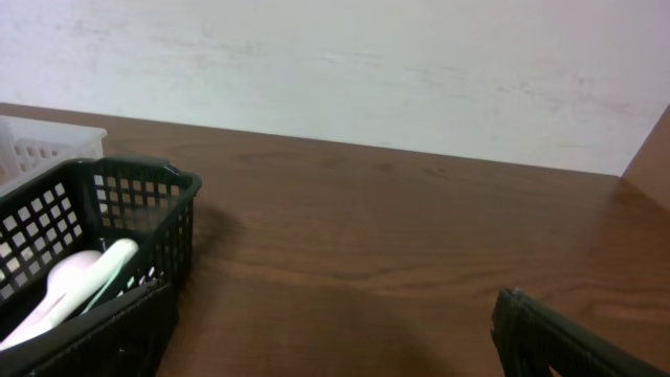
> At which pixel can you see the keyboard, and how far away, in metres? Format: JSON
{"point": null, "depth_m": null}
